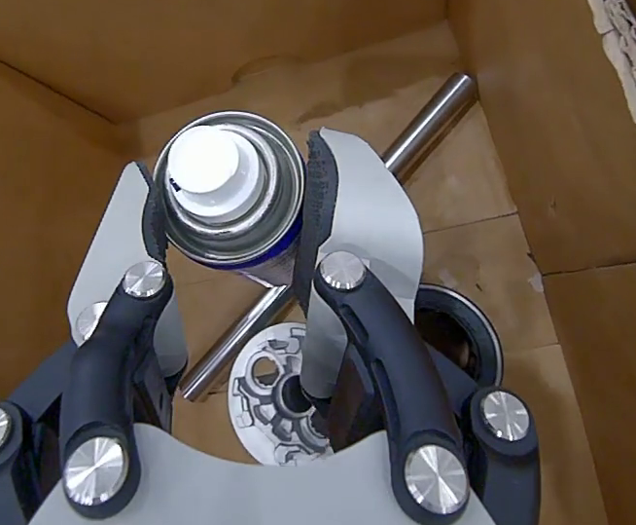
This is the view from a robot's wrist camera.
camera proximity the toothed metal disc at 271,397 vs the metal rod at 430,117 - the toothed metal disc
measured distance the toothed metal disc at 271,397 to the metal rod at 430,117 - 15.4 cm
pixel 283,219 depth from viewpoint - 11.0 cm
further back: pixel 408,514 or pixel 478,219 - pixel 478,219
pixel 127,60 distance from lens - 22.3 cm
